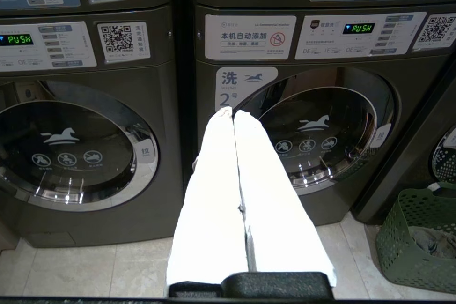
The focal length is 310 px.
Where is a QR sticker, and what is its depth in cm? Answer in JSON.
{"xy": [124, 37], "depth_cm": 66.4}
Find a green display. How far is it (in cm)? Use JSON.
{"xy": [5, 39], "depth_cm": 63.0}
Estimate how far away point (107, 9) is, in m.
0.62
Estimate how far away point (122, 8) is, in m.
0.62
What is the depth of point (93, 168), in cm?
97.1
